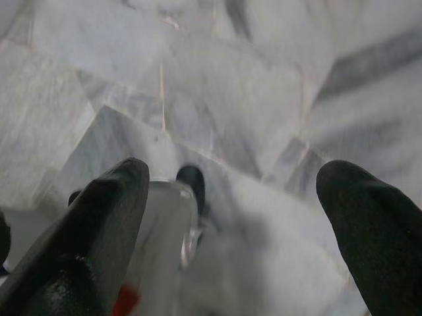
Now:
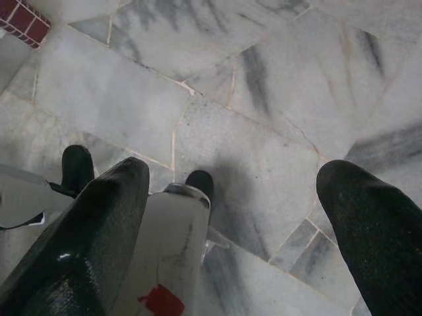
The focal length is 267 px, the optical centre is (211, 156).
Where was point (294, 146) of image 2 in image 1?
[277, 67]
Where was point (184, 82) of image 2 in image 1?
[168, 18]
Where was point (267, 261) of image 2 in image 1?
[260, 180]
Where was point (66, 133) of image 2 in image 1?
[60, 72]
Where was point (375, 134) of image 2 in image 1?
[357, 50]
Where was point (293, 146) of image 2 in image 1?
[277, 67]
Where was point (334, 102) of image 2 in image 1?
[313, 23]
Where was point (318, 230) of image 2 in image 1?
[308, 146]
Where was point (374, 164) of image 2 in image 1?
[359, 79]
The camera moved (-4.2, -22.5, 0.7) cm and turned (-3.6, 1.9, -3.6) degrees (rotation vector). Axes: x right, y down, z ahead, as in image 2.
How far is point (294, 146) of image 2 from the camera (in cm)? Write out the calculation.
Same point in image 1: (277, 67)
Lens distortion: small
Without the rotation = (277, 67) rotated by (3.6, -1.9, 3.6) degrees = (275, 53)
Parallax in y = 53 − 146 = -93 px
Pixels from centre = 53 − 156 = -103 px
Depth = (focal length × move down − pixels from centre × move ahead) ÷ parallax = (267 × (-22.5) − (-103) × 0.7) ÷ (-93) = (-6007.5 − (-72.1)) ÷ (-93) = -5935.4 ÷ (-93) = 63.8 cm
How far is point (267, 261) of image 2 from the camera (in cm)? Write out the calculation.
Same point in image 1: (260, 180)
Lens distortion: small
Without the rotation = (260, 180) rotated by (3.6, -1.9, 3.6) degrees = (250, 166)
Parallax in y = 166 − 261 = -95 px
Pixels from centre = 166 − 156 = 10 px
Depth = (focal length × move down − pixels from centre × move ahead) ÷ parallax = (267 × (-22.5) − 10 × 0.7) ÷ (-95) = (-6007.5 − 7) ÷ (-95) = -6014.5 ÷ (-95) = 63.3 cm
